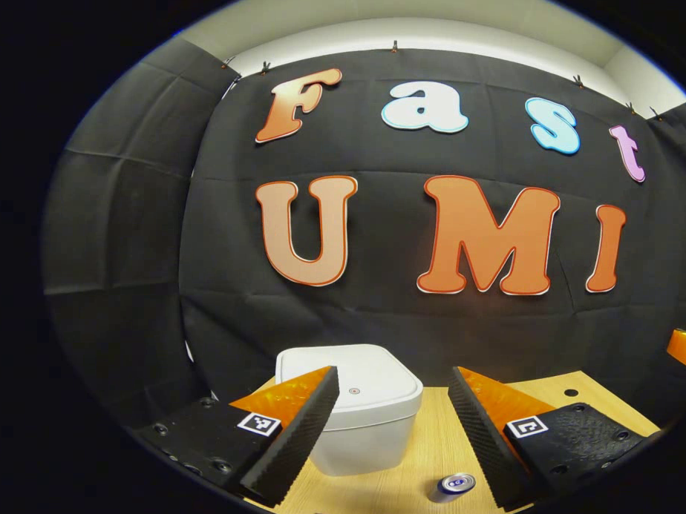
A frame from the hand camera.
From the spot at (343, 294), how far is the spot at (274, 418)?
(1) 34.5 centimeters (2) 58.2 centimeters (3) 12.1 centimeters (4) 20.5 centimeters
(2) 58.2 centimeters
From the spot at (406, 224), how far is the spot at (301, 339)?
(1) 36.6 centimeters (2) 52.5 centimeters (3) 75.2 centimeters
(2) 52.5 centimeters
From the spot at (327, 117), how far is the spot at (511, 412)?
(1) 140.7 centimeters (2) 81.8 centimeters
(2) 81.8 centimeters
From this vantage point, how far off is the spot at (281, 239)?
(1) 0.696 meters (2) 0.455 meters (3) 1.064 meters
(1) 0.696 meters
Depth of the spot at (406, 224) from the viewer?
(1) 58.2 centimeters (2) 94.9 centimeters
(1) 58.2 centimeters
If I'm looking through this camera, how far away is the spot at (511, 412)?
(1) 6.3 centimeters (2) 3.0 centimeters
(1) 6.3 centimeters
